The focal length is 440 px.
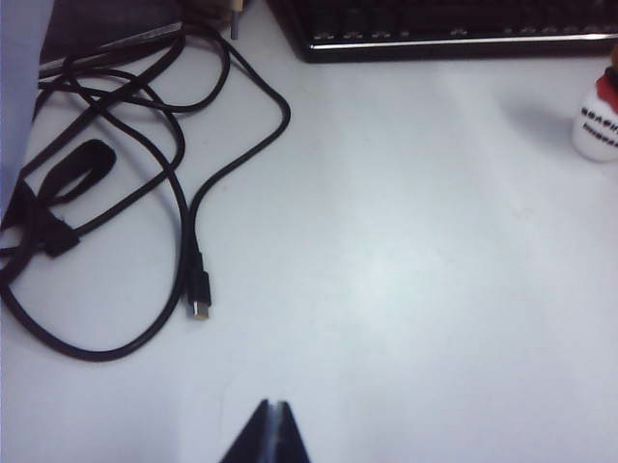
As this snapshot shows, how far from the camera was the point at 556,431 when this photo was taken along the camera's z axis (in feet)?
0.624

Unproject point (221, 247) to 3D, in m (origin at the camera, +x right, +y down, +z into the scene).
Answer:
(-0.048, 0.007, 0.220)

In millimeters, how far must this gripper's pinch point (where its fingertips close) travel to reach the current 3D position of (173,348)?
105

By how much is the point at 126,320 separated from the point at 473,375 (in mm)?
156

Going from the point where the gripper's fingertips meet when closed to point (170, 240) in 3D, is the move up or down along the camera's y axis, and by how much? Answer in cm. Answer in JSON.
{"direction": "up", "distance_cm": 3.4}

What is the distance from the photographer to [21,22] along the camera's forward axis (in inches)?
8.80

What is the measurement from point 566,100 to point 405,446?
323mm

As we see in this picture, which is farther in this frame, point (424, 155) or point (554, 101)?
point (554, 101)

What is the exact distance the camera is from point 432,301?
22.1 centimetres

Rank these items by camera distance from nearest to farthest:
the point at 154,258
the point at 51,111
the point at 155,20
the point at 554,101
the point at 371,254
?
the point at 154,258
the point at 371,254
the point at 51,111
the point at 155,20
the point at 554,101

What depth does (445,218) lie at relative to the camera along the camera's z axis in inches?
10.20

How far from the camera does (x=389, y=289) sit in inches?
8.72

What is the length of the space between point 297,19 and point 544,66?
22.9 centimetres

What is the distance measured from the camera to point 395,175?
276 millimetres

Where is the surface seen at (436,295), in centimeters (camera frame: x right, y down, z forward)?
(6.1, 3.2, 22.4)

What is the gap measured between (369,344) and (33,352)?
0.457 feet

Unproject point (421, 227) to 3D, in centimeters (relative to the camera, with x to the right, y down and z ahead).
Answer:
(6.0, -0.3, 25.1)

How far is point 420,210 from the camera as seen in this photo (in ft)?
0.852

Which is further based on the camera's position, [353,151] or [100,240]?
[353,151]

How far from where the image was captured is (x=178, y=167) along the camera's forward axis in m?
0.249

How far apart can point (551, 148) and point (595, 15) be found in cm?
17.5

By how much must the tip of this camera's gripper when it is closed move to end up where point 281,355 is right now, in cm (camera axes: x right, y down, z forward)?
(-0.6, 1.6, 9.6)

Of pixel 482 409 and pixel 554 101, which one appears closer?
pixel 482 409

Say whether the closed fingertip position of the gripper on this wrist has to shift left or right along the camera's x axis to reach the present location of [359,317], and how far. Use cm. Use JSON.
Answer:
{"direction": "right", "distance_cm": 2.9}

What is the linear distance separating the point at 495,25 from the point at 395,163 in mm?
184

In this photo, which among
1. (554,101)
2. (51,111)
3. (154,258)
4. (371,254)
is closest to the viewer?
(154,258)

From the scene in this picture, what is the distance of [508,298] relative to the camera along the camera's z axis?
23.0 centimetres
